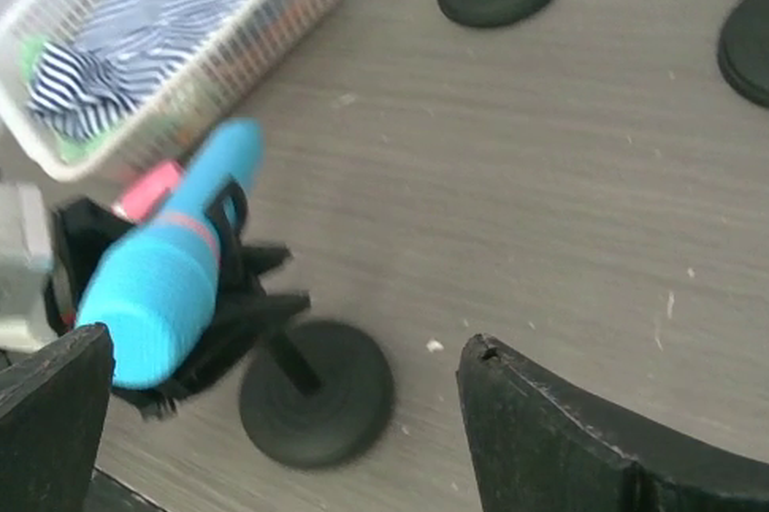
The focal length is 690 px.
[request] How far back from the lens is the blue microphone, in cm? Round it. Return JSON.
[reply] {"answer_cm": 23}
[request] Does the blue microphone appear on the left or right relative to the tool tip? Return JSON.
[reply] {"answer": "left"}
